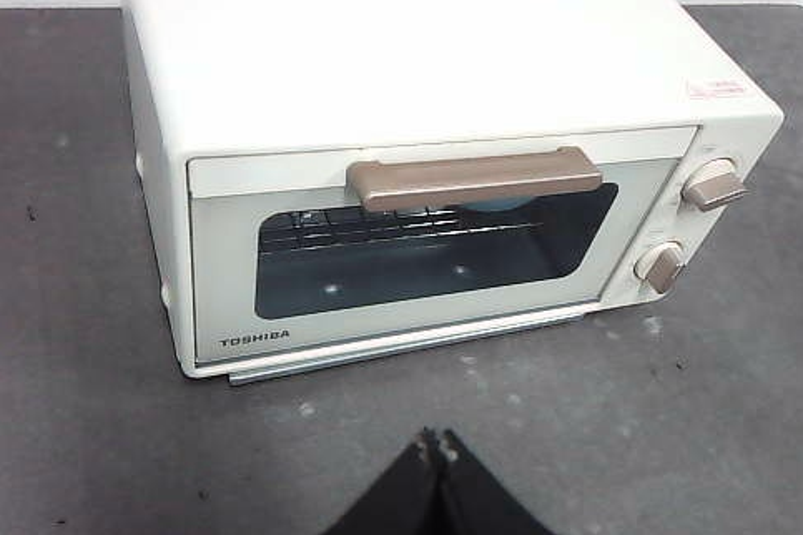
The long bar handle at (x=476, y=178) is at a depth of 38.1 centimetres.
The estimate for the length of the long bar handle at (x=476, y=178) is 13.8 centimetres.
